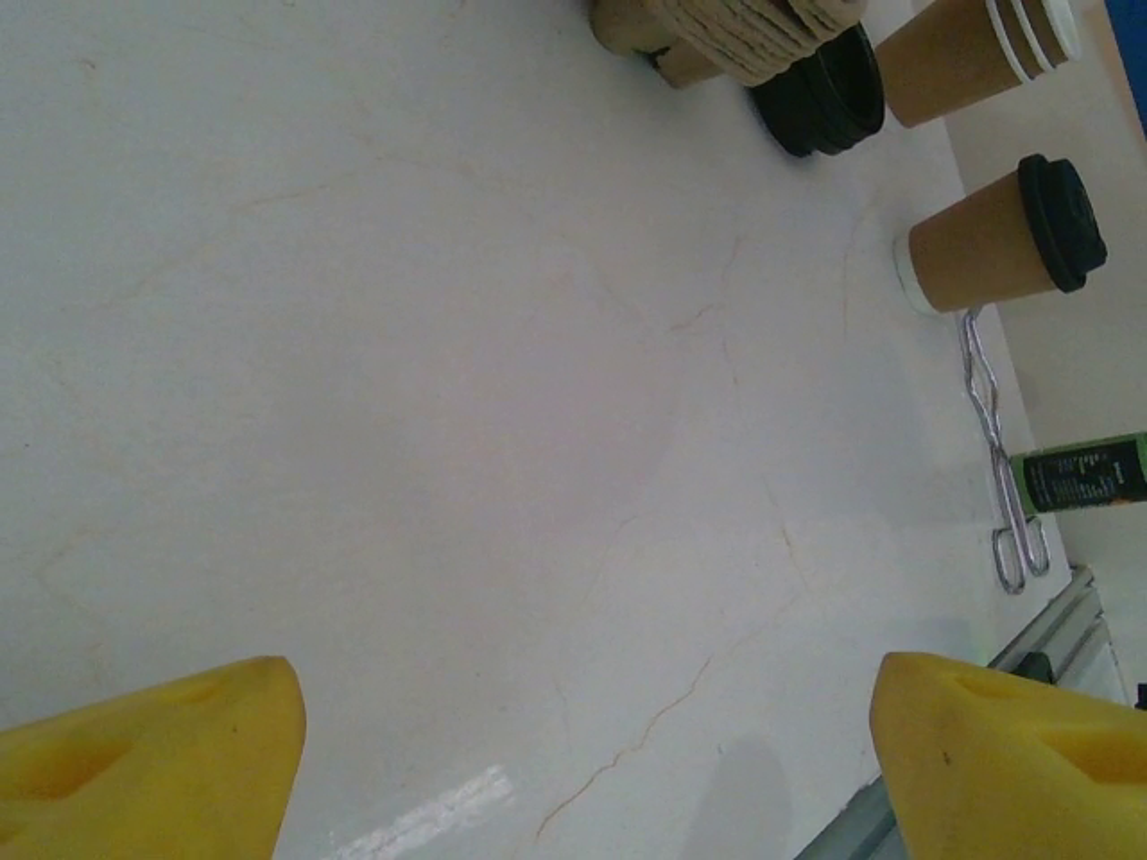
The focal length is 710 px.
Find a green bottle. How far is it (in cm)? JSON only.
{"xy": [1097, 473], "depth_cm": 50.5}
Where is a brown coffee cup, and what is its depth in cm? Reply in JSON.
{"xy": [1022, 237], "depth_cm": 41.7}
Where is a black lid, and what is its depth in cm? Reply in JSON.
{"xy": [1058, 206], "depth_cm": 40.5}
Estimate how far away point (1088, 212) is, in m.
0.435
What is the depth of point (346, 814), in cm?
16.7
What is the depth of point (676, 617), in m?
0.259
